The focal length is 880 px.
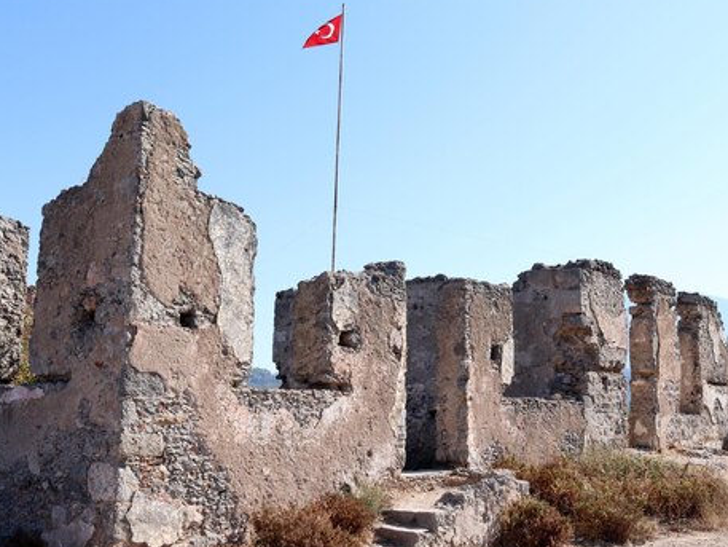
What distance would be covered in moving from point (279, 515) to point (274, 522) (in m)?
0.14

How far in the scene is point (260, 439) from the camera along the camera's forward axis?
8.55m

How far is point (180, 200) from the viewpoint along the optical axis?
829 cm

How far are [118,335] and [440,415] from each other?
515cm

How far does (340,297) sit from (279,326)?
4589mm

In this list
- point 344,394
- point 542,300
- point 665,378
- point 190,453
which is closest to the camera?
point 190,453

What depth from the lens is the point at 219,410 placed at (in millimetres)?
8193

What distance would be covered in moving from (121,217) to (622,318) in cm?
1000

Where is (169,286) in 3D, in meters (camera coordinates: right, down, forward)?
(-1.76, 0.12, 8.02)

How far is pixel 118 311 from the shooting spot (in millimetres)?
7673

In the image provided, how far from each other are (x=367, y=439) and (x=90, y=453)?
3.34 meters

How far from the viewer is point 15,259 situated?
9494 millimetres

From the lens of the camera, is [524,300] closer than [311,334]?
No

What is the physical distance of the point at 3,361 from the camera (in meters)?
9.31

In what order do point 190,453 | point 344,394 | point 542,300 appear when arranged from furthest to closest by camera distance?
point 542,300, point 344,394, point 190,453

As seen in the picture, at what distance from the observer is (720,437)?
19.1 metres

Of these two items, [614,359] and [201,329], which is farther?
[614,359]

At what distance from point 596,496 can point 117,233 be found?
6.46 m

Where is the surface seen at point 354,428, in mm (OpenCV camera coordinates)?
(-105, 1715, 9721)

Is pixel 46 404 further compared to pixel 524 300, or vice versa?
pixel 524 300

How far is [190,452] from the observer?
7886 millimetres

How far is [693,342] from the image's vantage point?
60.9 feet

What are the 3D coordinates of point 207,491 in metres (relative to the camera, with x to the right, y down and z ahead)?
(-1.42, 1.98, 7.98)
